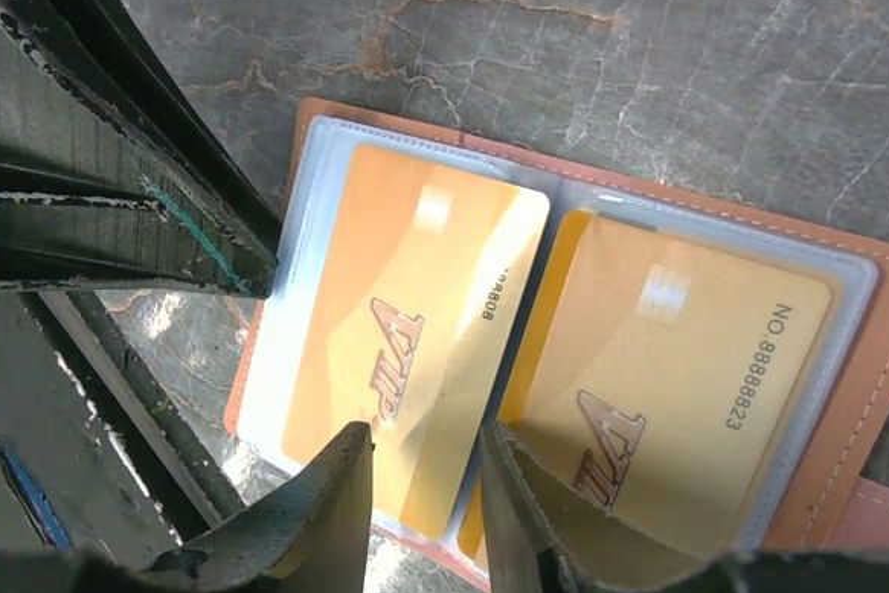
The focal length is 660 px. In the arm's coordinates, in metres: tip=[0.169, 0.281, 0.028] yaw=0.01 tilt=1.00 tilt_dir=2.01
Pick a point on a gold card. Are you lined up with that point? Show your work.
Gold card: at (436, 233)
Spot straight below the gripper: (446, 430)
Error right in the picture ≈ -0.001 m
Error up in the picture ≈ 0.047 m
Picture right, in the arm's axes = (cos(yaw), sin(yaw)) = (cos(0.01), sin(0.01)) = (1.000, 0.010)
Picture up, in the arm's axes = (-sin(yaw), cos(yaw)) = (-0.010, 1.000)
Move = error right * picture right + error up * picture up = -0.001 * (1.000, 0.010) + 0.047 * (-0.010, 1.000) = (-0.001, 0.047) m
Target = tip + move = (0.169, 0.281) + (-0.001, 0.047) = (0.168, 0.328) m
Length of the move = sqrt((-0.001)^2 + 0.047^2) = 0.047 m
Lined up (within 0.02 m)? 0.047 >= 0.02, so no
